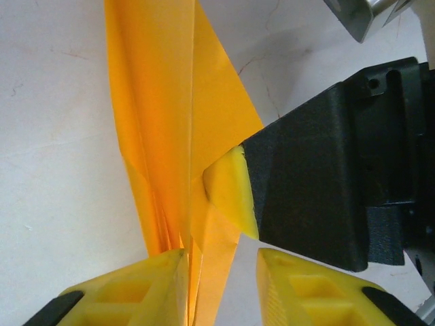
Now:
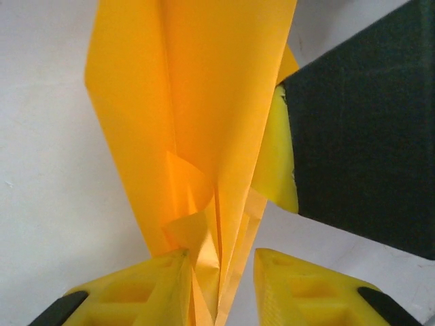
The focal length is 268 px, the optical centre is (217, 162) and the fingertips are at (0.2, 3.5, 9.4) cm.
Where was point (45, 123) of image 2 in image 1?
[56, 175]
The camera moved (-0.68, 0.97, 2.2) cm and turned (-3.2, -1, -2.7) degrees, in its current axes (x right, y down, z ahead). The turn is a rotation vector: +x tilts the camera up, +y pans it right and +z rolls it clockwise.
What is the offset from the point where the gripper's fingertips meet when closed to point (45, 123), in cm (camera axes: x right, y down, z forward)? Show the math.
Match in image 1: (56, 175)
Lens distortion: small
Without the rotation = (56, 175) rotated by (3.2, 1, 2.7) degrees = (62, 153)
Shift in y = 153 - 123 = 30 px
Pixels from centre = 153 - 162 = -9 px
Depth = (focal length · move down - pixels from centre · move ahead) / shift = (268 · 0.97 - (-9) · 2.2) / 30 = (259.96 - (-19.8)) / 30 = 279.76 / 30 = 9.3 cm
Right of the camera = (x - centre x) · depth / focal length = (45 - 217) · 9.3 / 268 = -6.0 cm
Down from the camera = (y - centre y) · depth / focal length = (123 - 162) · 9.3 / 268 = -1.4 cm
From the fingertips = (right, down, depth) - fingertips = (-6.0, -1.4, 9.3) - (0.2, 3.5, 9.4) = (-6.2, -4.9, -0.1) cm
If I closed now, would that point be between the fingertips? no
